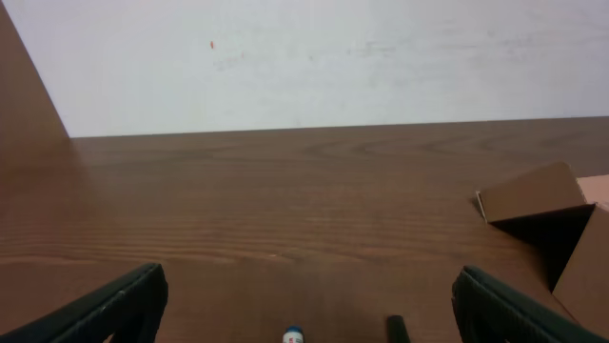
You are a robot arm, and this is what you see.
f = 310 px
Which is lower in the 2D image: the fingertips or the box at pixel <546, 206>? The fingertips.
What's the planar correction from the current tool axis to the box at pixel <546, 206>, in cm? 21cm right and 7cm down.
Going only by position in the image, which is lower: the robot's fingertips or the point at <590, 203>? The robot's fingertips.
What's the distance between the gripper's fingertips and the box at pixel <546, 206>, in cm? ~27cm.
